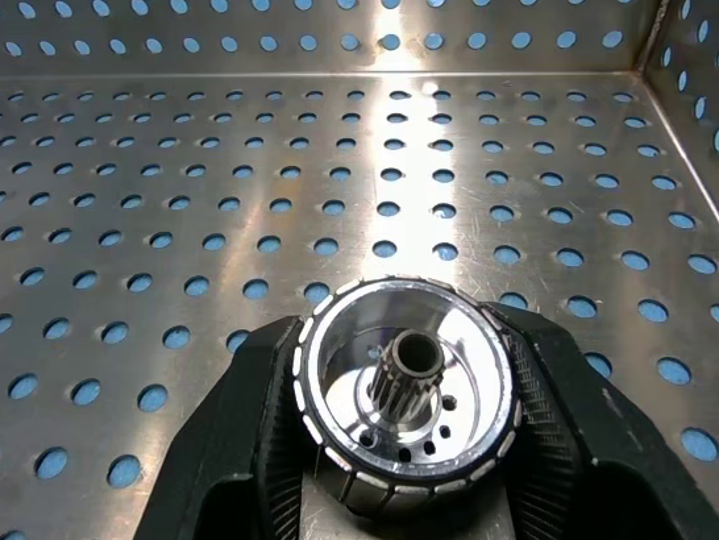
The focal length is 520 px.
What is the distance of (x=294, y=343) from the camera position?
0.318ft

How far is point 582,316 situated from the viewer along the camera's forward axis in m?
0.134

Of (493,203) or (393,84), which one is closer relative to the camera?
(493,203)

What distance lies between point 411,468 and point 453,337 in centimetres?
2.7

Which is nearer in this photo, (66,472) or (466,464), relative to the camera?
(466,464)

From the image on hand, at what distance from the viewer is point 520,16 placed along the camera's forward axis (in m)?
0.195

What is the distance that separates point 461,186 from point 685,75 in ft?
0.291

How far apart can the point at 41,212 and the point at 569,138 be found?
0.603ft

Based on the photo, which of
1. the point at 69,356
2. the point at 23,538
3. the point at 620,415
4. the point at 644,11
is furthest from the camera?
the point at 644,11

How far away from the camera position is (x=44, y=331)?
0.136 m

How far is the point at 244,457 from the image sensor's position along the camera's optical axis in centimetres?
6.5

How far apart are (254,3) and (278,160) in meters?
0.070

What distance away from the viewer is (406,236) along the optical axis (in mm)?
155

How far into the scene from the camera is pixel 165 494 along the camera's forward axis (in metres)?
0.062

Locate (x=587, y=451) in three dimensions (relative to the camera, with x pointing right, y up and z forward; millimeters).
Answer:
(28, -22, 64)

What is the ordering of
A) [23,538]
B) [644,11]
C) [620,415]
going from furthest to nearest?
[644,11] > [23,538] > [620,415]

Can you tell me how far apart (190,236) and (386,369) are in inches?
3.81

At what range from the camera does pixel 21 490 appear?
0.108m

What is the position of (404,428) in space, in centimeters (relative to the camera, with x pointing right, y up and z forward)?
(0.8, -2.7, 8.9)

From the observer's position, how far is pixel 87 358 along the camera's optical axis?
5.09 inches

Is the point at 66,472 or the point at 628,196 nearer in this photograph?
the point at 66,472

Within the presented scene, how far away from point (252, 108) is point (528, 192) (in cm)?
11.2

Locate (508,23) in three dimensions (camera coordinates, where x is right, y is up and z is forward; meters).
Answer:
(0.058, 0.096, 0.198)
